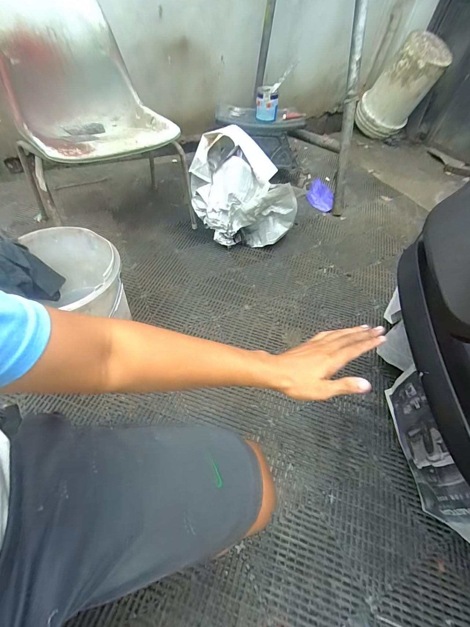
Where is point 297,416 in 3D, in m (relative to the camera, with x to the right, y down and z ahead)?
(0.180, 0.299, 0.810)

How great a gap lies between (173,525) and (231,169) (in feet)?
3.419

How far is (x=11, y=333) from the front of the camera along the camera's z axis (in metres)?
0.229

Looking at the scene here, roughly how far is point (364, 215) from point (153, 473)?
1519 millimetres

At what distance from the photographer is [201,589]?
0.575 m

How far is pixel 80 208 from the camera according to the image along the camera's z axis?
1359 millimetres

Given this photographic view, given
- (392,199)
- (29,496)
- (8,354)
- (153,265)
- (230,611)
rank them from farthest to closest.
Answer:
1. (392,199)
2. (153,265)
3. (230,611)
4. (29,496)
5. (8,354)

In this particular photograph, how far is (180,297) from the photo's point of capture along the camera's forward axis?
103.8 cm

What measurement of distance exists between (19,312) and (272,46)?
1918 millimetres

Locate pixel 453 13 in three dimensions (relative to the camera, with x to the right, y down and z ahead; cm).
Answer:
(134.2, -184.3, 172.1)

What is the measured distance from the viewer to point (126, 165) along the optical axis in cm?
156.7

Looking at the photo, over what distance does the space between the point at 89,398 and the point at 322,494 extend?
2.189ft

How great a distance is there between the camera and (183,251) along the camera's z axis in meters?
1.200

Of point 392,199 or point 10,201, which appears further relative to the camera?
point 392,199

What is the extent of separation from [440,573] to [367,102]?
101.29 inches

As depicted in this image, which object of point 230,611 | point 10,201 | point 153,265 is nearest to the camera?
point 230,611

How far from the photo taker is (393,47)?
197.1 cm

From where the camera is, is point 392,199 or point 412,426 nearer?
point 412,426

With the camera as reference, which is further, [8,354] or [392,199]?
[392,199]

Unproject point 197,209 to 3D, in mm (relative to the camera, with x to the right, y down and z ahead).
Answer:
(-157, -427, 1155)

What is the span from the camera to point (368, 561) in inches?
24.32

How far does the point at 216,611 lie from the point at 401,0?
301.5 centimetres

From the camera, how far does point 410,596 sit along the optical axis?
586 millimetres
